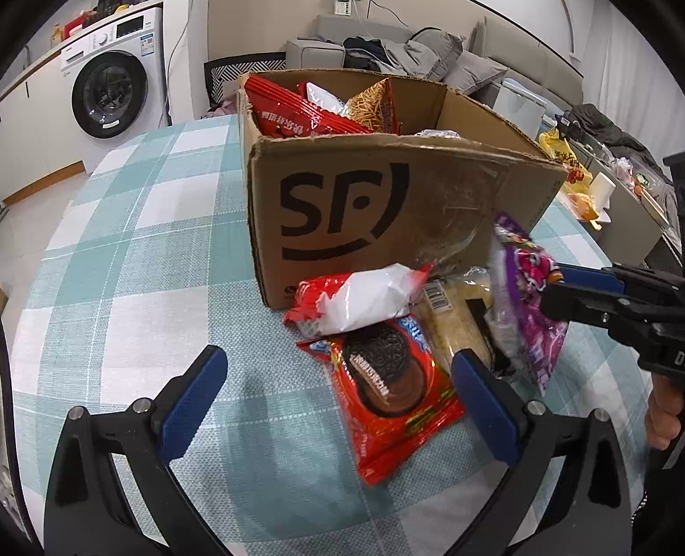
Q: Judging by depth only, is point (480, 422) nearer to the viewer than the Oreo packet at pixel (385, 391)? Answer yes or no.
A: yes
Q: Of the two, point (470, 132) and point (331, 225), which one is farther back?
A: Probably point (470, 132).
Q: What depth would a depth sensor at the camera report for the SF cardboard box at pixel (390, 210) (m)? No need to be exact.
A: That's 0.16 m.
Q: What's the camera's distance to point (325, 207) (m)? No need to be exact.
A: It's 0.14 m away.
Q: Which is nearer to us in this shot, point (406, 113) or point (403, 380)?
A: Point (403, 380) is the nearer one.
